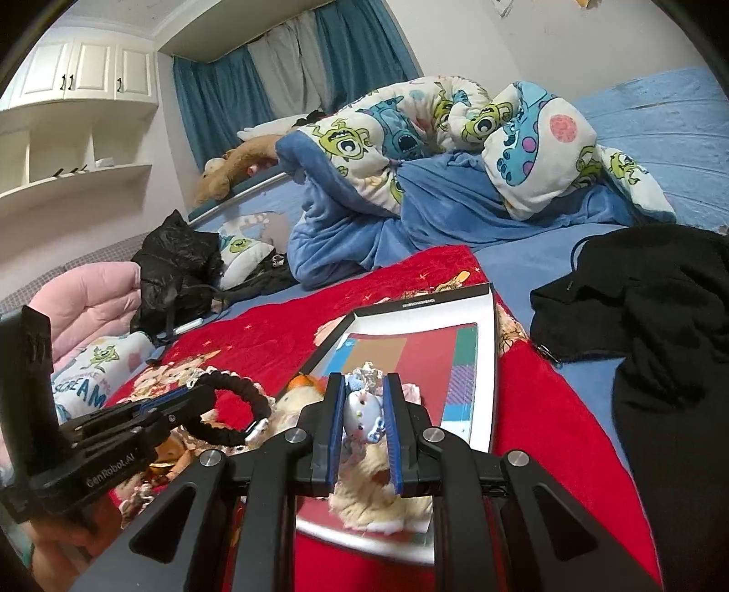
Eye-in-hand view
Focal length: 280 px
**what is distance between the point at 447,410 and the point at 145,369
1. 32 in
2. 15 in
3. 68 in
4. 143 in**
1. 32 in

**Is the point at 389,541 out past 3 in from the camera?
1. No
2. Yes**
2. Yes

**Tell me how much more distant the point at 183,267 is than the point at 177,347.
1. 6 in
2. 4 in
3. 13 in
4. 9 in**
3. 13 in

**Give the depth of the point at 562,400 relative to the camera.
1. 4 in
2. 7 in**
2. 7 in

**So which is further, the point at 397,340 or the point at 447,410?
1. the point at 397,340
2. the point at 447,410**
1. the point at 397,340

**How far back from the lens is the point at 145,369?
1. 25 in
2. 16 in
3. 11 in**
1. 25 in

